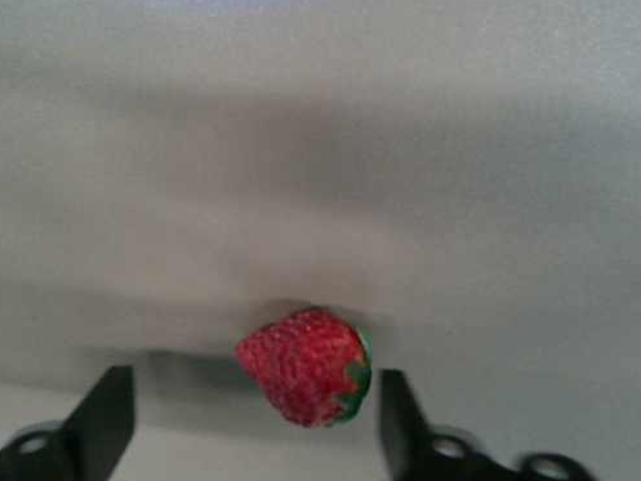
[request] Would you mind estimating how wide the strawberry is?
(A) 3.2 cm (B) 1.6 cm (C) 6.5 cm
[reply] (A)
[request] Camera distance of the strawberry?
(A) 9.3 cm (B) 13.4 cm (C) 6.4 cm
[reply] (B)
